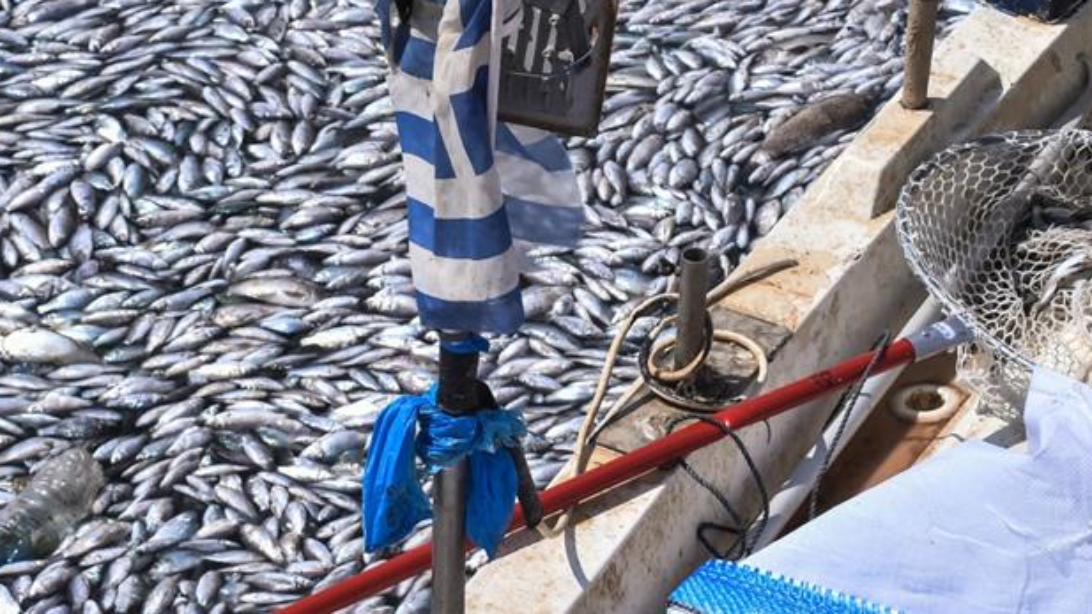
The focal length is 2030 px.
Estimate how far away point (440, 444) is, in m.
3.629
